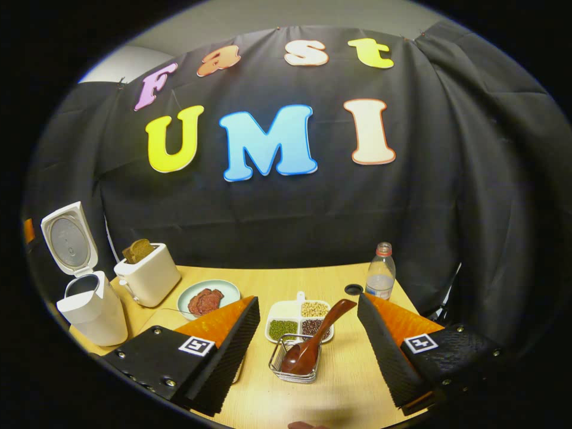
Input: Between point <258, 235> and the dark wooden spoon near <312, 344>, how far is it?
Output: approx. 54.0 centimetres
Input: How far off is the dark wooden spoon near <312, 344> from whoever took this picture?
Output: approx. 23.1 centimetres
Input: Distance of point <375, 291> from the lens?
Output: approx. 32.5 centimetres
